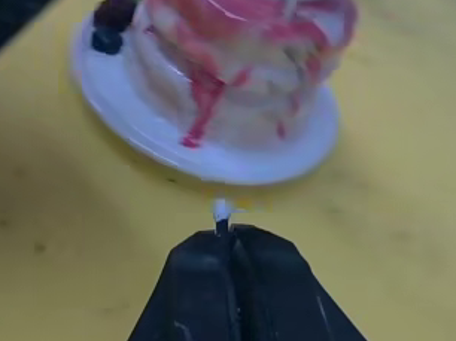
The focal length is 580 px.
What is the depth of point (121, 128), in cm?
22.4
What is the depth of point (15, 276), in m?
0.185
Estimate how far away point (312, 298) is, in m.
0.072
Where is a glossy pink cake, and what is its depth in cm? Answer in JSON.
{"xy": [231, 70], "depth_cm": 20.6}
